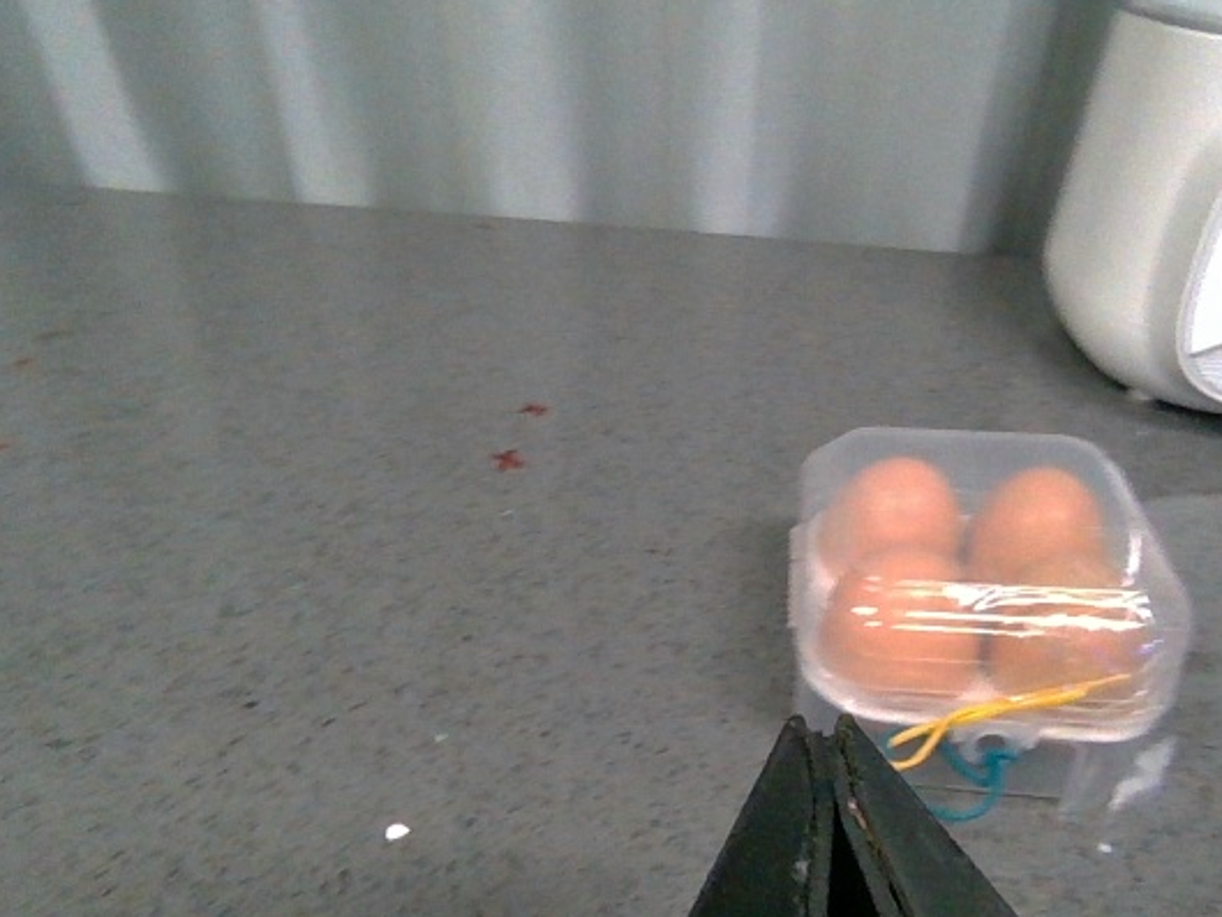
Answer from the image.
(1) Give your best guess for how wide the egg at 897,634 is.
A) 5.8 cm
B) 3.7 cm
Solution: B
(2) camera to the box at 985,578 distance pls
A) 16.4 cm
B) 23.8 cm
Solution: B
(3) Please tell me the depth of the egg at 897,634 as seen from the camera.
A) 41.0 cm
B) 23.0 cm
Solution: B
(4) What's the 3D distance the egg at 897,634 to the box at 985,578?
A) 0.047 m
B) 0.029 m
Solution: B
